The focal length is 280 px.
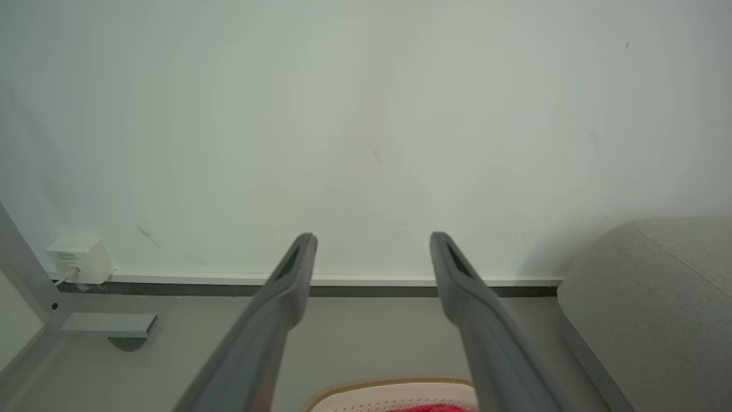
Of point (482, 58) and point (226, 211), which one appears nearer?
point (482, 58)

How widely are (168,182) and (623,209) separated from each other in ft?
3.204

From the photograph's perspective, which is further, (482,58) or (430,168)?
(430,168)

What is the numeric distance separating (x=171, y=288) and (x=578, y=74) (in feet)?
3.066

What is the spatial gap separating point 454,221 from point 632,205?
0.425 metres

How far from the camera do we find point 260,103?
455 millimetres

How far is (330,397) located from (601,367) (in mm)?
498

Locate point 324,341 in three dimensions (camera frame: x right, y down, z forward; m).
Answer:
(-0.089, 0.264, 0.596)

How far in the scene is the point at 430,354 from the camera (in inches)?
23.31

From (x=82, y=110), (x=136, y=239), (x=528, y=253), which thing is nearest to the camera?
(x=82, y=110)

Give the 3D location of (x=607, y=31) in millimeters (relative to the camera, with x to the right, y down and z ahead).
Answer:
(393, -307, 429)

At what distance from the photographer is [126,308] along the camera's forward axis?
0.613 meters

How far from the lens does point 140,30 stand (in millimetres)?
387

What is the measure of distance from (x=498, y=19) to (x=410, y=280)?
1.766 ft

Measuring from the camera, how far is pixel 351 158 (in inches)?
20.32

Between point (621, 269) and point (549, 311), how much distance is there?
29.2cm

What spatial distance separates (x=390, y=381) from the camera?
400mm

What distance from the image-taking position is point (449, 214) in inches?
23.66

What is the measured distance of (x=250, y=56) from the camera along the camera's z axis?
16.47 inches

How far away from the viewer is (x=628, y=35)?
433 millimetres

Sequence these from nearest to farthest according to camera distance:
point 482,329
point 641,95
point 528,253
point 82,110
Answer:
point 482,329 < point 82,110 < point 641,95 < point 528,253

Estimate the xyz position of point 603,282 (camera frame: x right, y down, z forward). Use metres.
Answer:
(0.435, 0.116, 0.495)

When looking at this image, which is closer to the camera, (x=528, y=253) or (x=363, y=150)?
(x=363, y=150)
